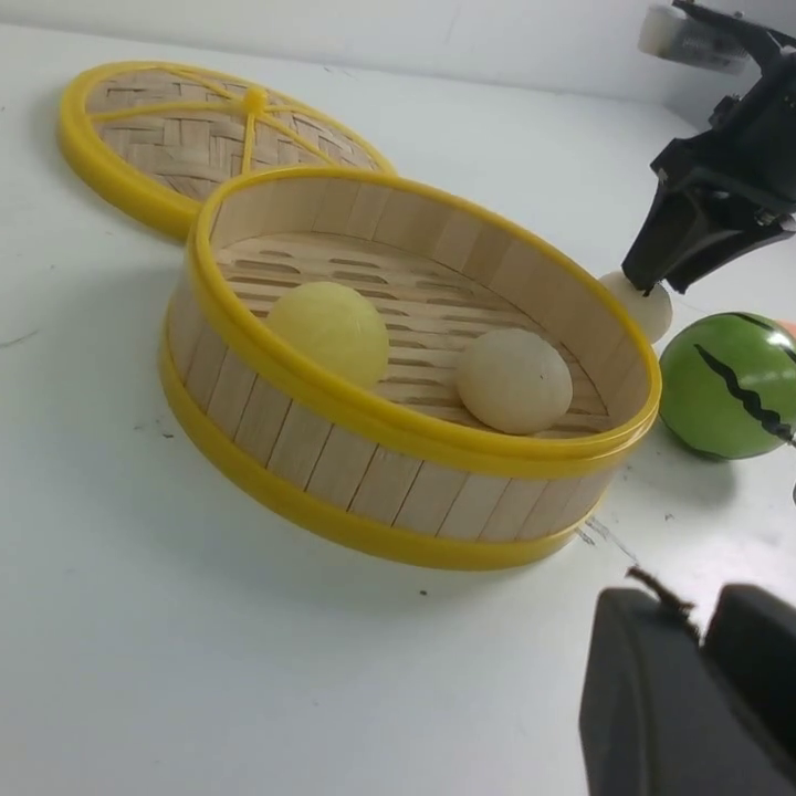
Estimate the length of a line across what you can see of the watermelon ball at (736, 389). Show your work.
Real size ≈ 7.4 cm
Endpoints: (736, 312), (736, 458)
Size in pixels = 458 - 312 = 146 px
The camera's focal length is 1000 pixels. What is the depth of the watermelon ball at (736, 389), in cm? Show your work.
Distance from the camera = focal length · real size / size in pixels = 1000 · 7.4 / 146 = 50.7 cm
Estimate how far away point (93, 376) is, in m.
0.427
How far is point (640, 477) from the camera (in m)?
0.503
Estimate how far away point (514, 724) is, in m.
0.349
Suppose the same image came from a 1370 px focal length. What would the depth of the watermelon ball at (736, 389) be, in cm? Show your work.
Distance from the camera = focal length · real size / size in pixels = 1370 · 7.4 / 146 = 69.4 cm
